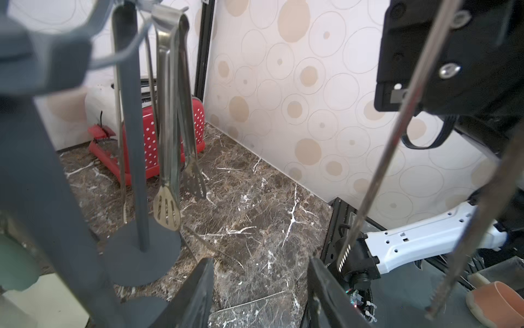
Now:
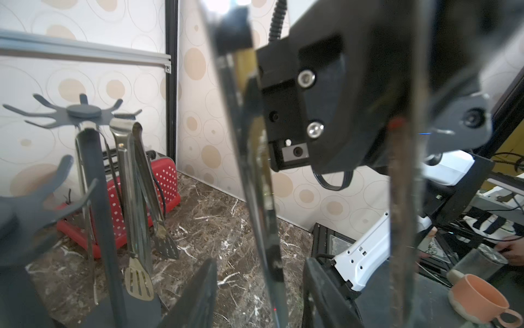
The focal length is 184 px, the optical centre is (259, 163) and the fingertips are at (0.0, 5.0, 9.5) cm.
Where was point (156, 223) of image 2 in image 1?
[188, 157]
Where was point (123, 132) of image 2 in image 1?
[167, 28]
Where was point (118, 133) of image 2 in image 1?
[162, 30]
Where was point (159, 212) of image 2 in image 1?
[193, 144]
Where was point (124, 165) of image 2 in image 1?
[165, 73]
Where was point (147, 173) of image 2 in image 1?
[187, 94]
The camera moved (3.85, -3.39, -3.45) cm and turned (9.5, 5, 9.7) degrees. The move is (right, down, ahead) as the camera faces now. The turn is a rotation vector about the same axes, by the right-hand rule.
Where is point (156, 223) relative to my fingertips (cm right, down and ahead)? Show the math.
Same point in image 1: (188, 157)
Lens distortion: small, but non-square pixels can throw off triangulation
Estimated depth: about 28.0 cm
Right of the camera: about -15.8 cm
Down from the camera: about 8.6 cm
Offset = (right, down, depth) - fingertips = (-15.8, 8.6, 28.0) - (0.0, 5.0, 9.5) = (-15.8, 3.6, 18.5) cm
Is that point where the fingertips would close? no
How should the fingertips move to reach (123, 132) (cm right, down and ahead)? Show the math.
Same point in image 1: (167, 28)
Lens distortion: small
Without the rotation = (167, 28) rotated by (-9.5, -5, -9.7) degrees = (138, 82)
Shift in y = 82 - 132 = -50 px
Pixels from centre = 82 - 163 = -81 px
Depth = (focal length * move down - pixels from centre * move ahead) / shift = (184 * (-3.39) - (-81) * (-3.45)) / (-50) = (-623.76 - 279.45) / (-50) = -903.21 / (-50) = 18.1 cm
Right of the camera: about -13.5 cm
Down from the camera: about -2.9 cm
Offset = (right, down, depth) - fingertips = (-13.5, -2.9, 18.1) - (0.0, 5.0, 9.5) = (-13.5, -7.9, 8.6) cm
Is that point where the fingertips would close? no
